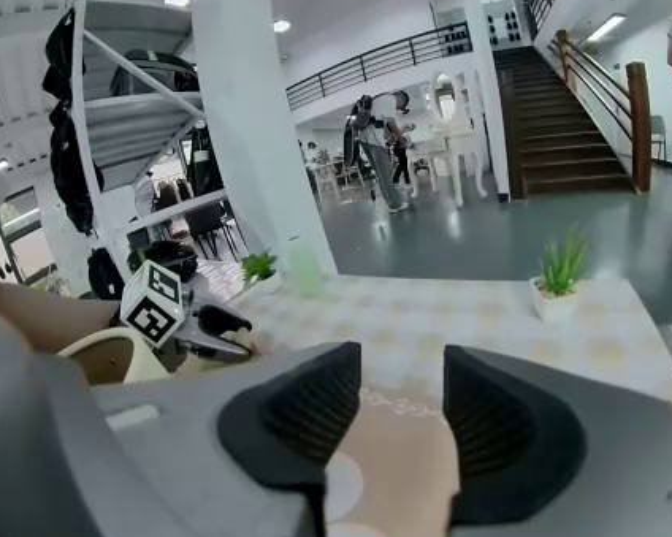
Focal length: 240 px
Could you estimate how much farther the staircase near 560,124 is from the camera than the spot at 547,358? (Unit: cm) Reply in plain English.

The staircase near 560,124 is farther from the camera than the spot at 547,358 by 159.2 centimetres.

Could you estimate how much farther the spot at 305,70 is from the camera than the spot at 496,412? (Unit: cm) Reply in plain English.

The spot at 305,70 is farther from the camera than the spot at 496,412 by 488.8 centimetres.

Could you estimate how much farther the spot at 371,43 is from the camera than the spot at 474,417? (Unit: cm) Reply in plain English.

The spot at 371,43 is farther from the camera than the spot at 474,417 by 400.1 centimetres.

Could you estimate how much farther the spot at 506,260 is from the camera than the spot at 557,284? (Unit: cm) Reply in plain English.

The spot at 506,260 is farther from the camera than the spot at 557,284 by 102.7 centimetres.

So how far is the staircase near 560,124 from the spot at 305,70? (Unit: cm) Reply in plain English.

A string stretched from the staircase near 560,124 to the spot at 305,70 would measure 584.6 centimetres.

